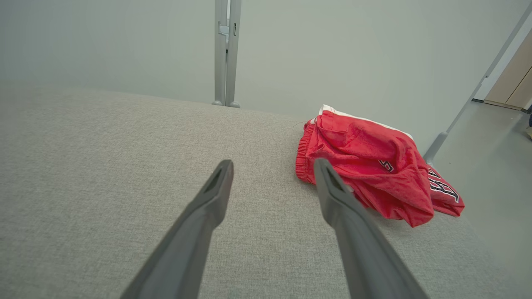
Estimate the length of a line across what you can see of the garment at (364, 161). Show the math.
Physical size ≈ 25.0 cm
Endpoints: (303, 134), (464, 206)
Size in pixels = sqrt((464 - 303)^2 + (206 - 134)^2) = 176 px
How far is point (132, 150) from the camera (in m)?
0.257
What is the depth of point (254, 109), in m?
0.777
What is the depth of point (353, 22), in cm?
63.4
